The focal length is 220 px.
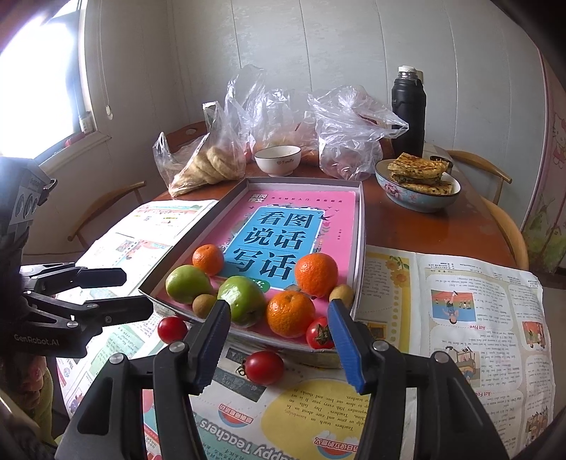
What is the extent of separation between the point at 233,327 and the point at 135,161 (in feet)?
4.014

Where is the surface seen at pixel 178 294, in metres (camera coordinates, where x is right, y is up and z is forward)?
(-0.105, -0.049, 0.201)

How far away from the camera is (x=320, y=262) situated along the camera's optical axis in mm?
197

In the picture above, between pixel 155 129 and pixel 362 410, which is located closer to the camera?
pixel 362 410

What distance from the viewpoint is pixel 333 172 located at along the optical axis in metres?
0.456

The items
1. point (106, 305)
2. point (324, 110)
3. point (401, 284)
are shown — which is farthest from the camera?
point (324, 110)

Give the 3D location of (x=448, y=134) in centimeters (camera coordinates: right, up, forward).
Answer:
(88.4, 59.7, 77.3)

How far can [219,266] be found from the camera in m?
0.249

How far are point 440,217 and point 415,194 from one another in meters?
0.082

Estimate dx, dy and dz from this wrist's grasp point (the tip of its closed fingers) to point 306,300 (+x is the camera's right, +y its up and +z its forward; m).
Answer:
(0.020, -0.007, 0.046)

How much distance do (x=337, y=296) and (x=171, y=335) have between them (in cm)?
16.2

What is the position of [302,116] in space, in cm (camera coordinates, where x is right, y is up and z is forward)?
(5.3, 32.1, 46.3)

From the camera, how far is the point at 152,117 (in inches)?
38.12

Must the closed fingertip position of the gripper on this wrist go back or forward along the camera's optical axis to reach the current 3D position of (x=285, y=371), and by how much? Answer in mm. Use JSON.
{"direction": "forward", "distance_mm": 37}

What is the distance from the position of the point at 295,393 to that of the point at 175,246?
0.744 ft

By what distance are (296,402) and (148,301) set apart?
13.9 centimetres

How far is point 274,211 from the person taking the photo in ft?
1.185

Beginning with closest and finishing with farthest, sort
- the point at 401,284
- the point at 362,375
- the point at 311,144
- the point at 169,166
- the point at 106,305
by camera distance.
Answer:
the point at 362,375, the point at 106,305, the point at 401,284, the point at 169,166, the point at 311,144

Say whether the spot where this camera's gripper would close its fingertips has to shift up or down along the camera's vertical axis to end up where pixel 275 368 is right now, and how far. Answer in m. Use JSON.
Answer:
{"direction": "down", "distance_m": 0.058}

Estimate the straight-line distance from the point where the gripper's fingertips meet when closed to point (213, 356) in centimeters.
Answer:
5.6

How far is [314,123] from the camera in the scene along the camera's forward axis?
0.478 meters

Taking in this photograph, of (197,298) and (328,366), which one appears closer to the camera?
(328,366)

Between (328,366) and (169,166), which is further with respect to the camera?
(169,166)

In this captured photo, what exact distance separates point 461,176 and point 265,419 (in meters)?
0.736

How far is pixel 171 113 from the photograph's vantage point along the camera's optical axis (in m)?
1.085

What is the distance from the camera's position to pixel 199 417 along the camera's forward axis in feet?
0.434

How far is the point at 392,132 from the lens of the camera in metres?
0.336
